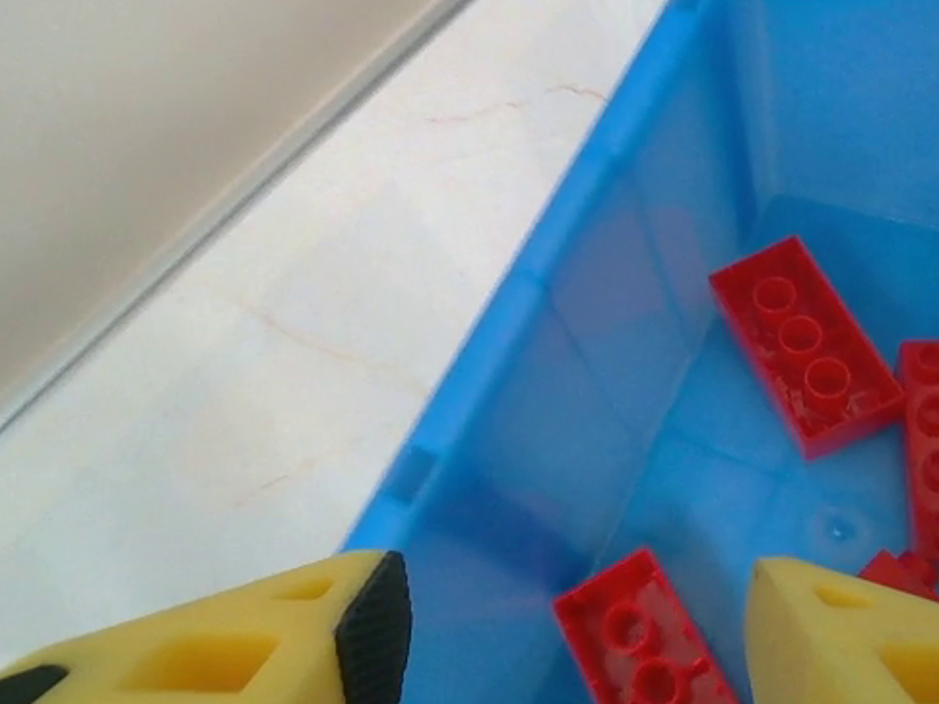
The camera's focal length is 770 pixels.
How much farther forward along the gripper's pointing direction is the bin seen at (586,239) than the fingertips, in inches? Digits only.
3.7
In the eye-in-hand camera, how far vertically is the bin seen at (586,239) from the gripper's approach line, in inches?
up: 0.4
